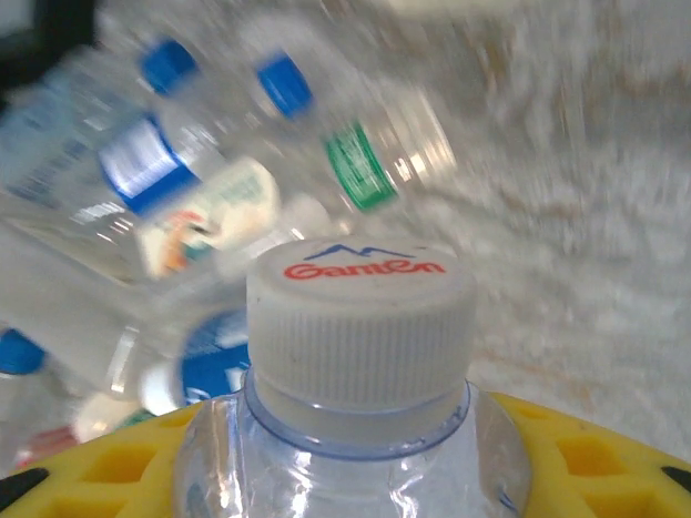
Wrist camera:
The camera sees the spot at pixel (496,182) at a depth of 0.21 m.
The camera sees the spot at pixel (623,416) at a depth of 0.18 m.
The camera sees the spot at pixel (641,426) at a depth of 0.18 m.
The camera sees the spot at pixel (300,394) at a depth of 0.07 m.
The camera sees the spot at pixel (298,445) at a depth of 0.07 m.
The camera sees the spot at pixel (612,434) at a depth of 0.07 m.
